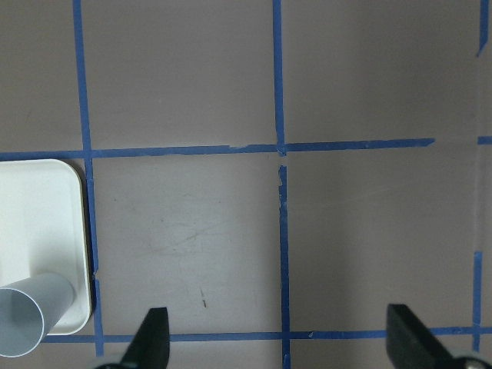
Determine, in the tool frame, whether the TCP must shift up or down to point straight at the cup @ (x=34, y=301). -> Down
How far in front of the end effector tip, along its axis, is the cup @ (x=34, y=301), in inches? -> Approx. 8.0 inches
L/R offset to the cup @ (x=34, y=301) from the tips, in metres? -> Left by 0.238 metres
